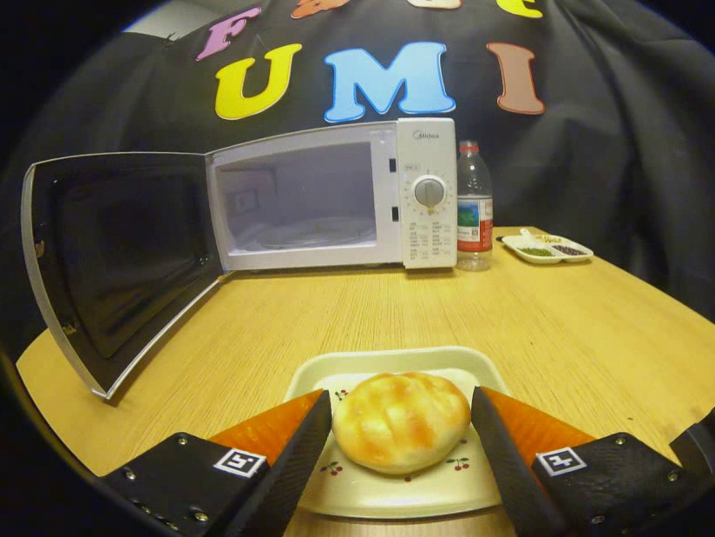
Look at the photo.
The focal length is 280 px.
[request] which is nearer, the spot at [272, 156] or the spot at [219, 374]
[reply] spot at [219, 374]
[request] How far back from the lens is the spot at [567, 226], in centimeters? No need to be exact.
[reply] 62
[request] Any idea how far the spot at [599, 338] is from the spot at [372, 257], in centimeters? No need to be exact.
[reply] 33
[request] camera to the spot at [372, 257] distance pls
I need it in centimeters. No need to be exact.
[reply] 44
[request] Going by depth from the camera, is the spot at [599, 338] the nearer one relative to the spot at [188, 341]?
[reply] Yes
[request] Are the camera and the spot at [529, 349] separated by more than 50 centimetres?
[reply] No
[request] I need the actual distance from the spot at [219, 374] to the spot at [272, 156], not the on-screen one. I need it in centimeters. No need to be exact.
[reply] 33
